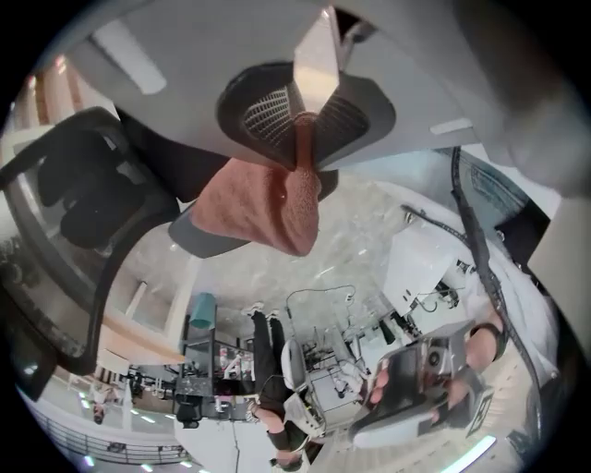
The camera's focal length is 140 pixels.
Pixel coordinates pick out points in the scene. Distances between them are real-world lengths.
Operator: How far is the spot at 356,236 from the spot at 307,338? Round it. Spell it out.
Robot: Two hundred forty-nine centimetres
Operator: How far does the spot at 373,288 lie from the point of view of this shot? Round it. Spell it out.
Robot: Two hundred eleven centimetres
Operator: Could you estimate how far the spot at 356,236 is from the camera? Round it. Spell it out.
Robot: One hundred thirty centimetres
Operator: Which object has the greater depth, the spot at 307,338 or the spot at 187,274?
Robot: The spot at 307,338
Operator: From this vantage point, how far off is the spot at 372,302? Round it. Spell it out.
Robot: Two hundred forty-eight centimetres
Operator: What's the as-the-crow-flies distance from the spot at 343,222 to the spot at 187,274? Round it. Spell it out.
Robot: One hundred sixteen centimetres
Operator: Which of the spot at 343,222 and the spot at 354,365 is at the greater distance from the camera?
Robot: The spot at 354,365
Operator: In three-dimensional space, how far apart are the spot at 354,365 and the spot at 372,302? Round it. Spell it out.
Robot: One hundred twenty-three centimetres
